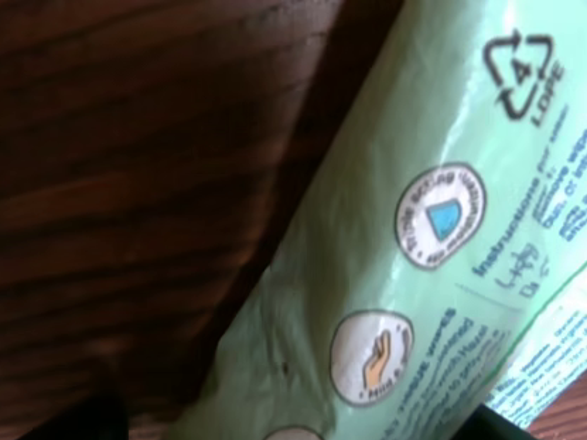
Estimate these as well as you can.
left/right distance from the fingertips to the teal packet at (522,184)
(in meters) right 0.035 meters
